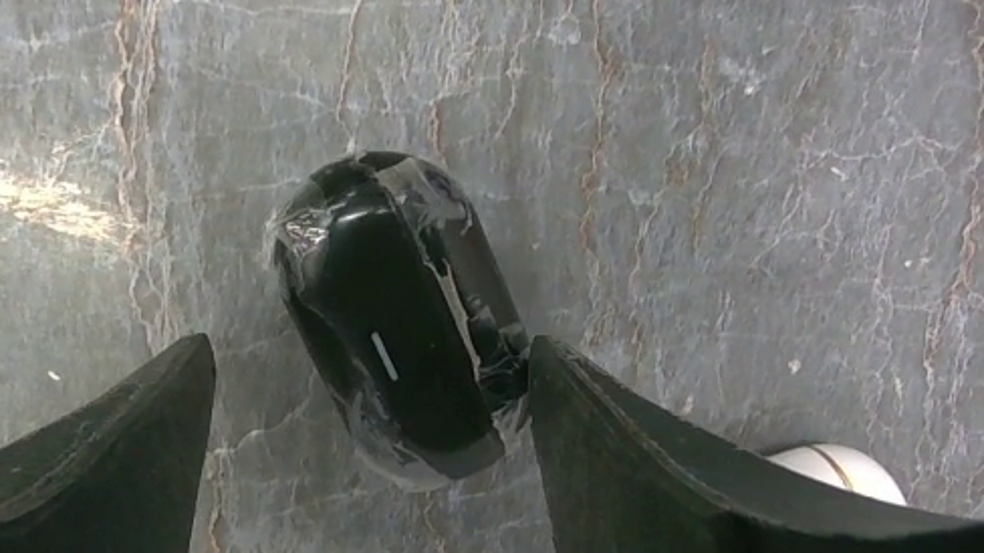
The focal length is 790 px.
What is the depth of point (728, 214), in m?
0.169
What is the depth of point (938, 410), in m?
0.185
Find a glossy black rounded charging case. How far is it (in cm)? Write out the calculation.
Location: (394, 293)
Endpoints: (334, 162), (481, 469)
Size in pixels = sqrt((481 - 334)^2 + (469 - 162)^2) = 340 px
Physical size ≈ 6.2 cm
Depth = focal length * physical size / size in pixels = 790 * 6.2 / 340 = 14.4 cm
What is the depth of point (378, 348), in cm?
13.4
